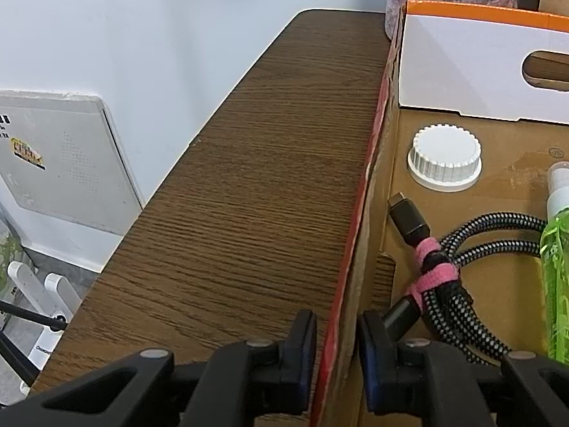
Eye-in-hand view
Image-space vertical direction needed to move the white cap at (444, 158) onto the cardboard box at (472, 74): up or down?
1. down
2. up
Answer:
2. up
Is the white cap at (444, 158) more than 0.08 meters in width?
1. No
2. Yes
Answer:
1. No
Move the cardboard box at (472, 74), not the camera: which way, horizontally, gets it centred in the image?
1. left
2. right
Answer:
1. left
